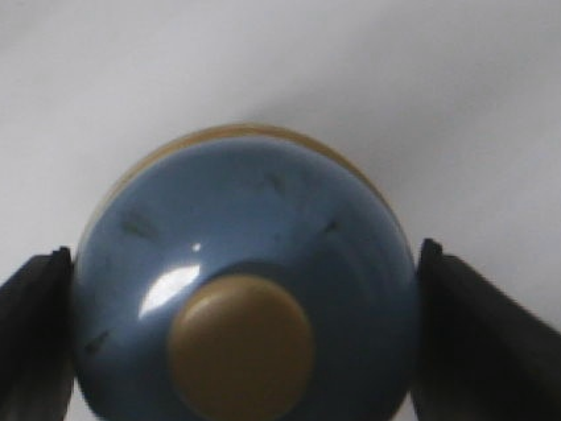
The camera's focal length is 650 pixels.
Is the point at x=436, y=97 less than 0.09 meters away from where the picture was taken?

No

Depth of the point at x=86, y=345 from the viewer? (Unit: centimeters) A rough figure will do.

It's 9 centimeters away.

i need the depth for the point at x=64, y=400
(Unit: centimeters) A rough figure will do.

I'd say 11 centimeters.

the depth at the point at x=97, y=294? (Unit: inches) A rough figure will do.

The camera is 4 inches from the point at x=97, y=294.

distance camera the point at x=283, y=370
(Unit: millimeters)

The camera is 87 millimeters from the point at x=283, y=370.

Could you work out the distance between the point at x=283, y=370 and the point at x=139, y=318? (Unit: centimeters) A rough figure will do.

Roughly 2 centimeters.

